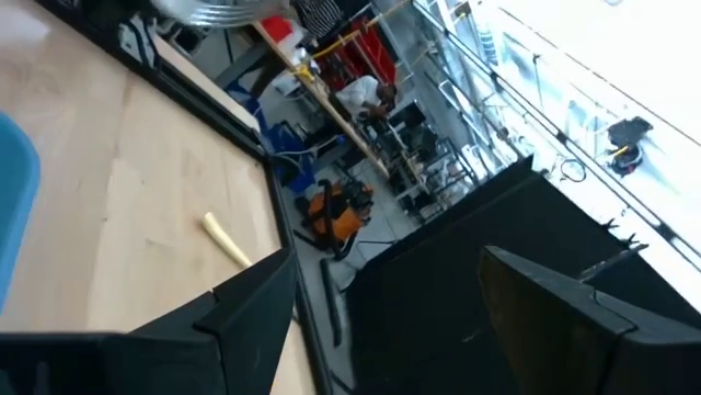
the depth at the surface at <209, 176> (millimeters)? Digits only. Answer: 561
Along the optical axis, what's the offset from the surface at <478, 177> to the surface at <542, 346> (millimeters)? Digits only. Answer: -4604
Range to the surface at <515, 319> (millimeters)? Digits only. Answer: 86
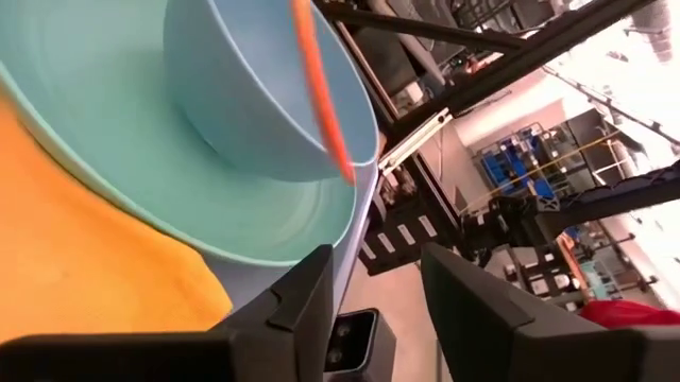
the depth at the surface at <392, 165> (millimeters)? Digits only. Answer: 495
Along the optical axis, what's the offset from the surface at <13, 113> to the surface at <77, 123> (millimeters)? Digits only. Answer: 27
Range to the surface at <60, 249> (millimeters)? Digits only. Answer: 119
